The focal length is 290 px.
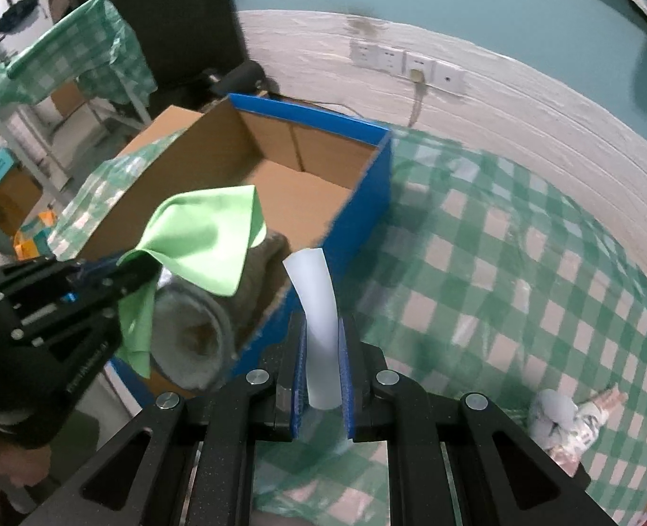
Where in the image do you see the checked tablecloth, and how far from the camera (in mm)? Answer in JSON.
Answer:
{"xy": [523, 274], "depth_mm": 281}

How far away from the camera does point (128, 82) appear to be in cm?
53.2

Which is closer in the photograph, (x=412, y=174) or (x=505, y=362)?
(x=505, y=362)

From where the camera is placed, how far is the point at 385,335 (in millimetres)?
264

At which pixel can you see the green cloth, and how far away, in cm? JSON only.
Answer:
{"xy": [205, 240], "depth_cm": 19.4}

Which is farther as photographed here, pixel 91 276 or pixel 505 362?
pixel 505 362

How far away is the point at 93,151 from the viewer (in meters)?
1.159

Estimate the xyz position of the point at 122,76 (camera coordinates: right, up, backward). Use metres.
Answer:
(-0.521, 0.474, -0.503)

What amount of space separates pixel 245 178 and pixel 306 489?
0.385 meters

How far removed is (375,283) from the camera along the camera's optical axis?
0.291 metres

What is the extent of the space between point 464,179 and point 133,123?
1033mm

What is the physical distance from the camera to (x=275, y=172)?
1.271ft

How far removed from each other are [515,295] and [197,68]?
1131 mm

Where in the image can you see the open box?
(361, 207)

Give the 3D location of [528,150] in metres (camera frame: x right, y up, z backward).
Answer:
(0.548, 0.290, -0.594)

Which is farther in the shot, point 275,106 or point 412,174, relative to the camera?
point 412,174

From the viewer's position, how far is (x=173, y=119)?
0.486 m

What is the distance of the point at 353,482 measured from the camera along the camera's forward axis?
21.0 centimetres

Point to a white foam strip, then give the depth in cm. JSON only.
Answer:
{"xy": [316, 316], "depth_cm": 12.0}

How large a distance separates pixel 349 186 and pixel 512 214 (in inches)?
8.20

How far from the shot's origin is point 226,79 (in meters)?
0.849
